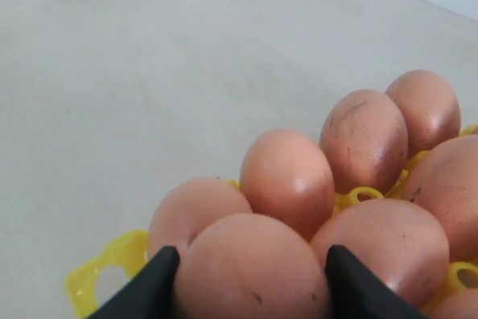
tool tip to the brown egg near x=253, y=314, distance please 3.2cm.
